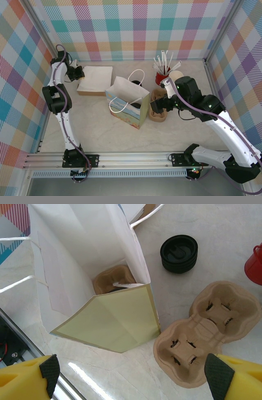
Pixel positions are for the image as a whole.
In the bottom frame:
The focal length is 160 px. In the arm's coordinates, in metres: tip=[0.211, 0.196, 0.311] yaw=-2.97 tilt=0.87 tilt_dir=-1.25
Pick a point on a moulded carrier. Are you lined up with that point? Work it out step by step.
Moulded carrier: at (112, 279)
Going straight down, the gripper lands at: (154, 368)
Gap right in the image ~ -0.100 m
Gap up in the image ~ 0.232 m
Image right, in the arm's axes = (cos(yaw), sin(yaw)) = (cos(-2.97), sin(-2.97)) = (-0.985, -0.171)
Image up, in the arm's axes = (-sin(yaw), cos(yaw)) = (0.171, -0.985)
Move = gap right * image right + gap up * image up = -0.100 * (-0.985, -0.171) + 0.232 * (0.171, -0.985) = (0.138, -0.211) m
Target = tip + move = (0.211, 0.196) + (0.138, -0.211) = (0.349, -0.015) m
Length of the move = sqrt(0.138**2 + (-0.211)**2) = 0.252 m
Lined up (within 0.02 m)? 0.252 >= 0.02, so no
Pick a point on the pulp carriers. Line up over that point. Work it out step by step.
Pulp carriers: at (204, 334)
Going straight down, the gripper lands at: (154, 368)
Gap right in the image ~ 0.098 m
Gap up in the image ~ 0.054 m
Image right, in the arm's axes = (cos(yaw), sin(yaw)) = (cos(-2.97), sin(-2.97)) = (-0.985, -0.171)
Image up, in the arm's axes = (-sin(yaw), cos(yaw)) = (0.171, -0.985)
Move = gap right * image right + gap up * image up = 0.098 * (-0.985, -0.171) + 0.054 * (0.171, -0.985) = (-0.087, -0.070) m
Target = tip + move = (0.211, 0.196) + (-0.087, -0.070) = (0.124, 0.126) m
Length of the move = sqrt((-0.087)**2 + (-0.070)**2) = 0.112 m
Lined up before moving (within 0.02 m)? 0.112 >= 0.02, so no
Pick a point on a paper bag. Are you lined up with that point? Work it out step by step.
Paper bag: at (82, 265)
Going straight down, the gripper lands at: (154, 368)
Gap right in the image ~ -0.150 m
Gap up in the image ~ 0.227 m
Image right, in the arm's axes = (cos(yaw), sin(yaw)) = (cos(-2.97), sin(-2.97)) = (-0.985, -0.171)
Image up, in the arm's axes = (-sin(yaw), cos(yaw)) = (0.171, -0.985)
Move = gap right * image right + gap up * image up = -0.150 * (-0.985, -0.171) + 0.227 * (0.171, -0.985) = (0.187, -0.198) m
Target = tip + move = (0.211, 0.196) + (0.187, -0.198) = (0.398, -0.002) m
Length of the move = sqrt(0.187**2 + (-0.198)**2) = 0.272 m
Lined up (within 0.02 m)? 0.272 >= 0.02, so no
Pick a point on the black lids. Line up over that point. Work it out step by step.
Black lids: at (179, 253)
Going straight down, the gripper lands at: (154, 368)
Gap right in the image ~ 0.082 m
Gap up in the image ~ 0.270 m
Image right, in the arm's axes = (cos(yaw), sin(yaw)) = (cos(-2.97), sin(-2.97)) = (-0.985, -0.171)
Image up, in the arm's axes = (-sin(yaw), cos(yaw)) = (0.171, -0.985)
Move = gap right * image right + gap up * image up = 0.082 * (-0.985, -0.171) + 0.270 * (0.171, -0.985) = (-0.035, -0.280) m
Target = tip + move = (0.211, 0.196) + (-0.035, -0.280) = (0.176, -0.084) m
Length of the move = sqrt((-0.035)**2 + (-0.280)**2) = 0.282 m
Lined up before moving (within 0.02 m)? 0.282 >= 0.02, so no
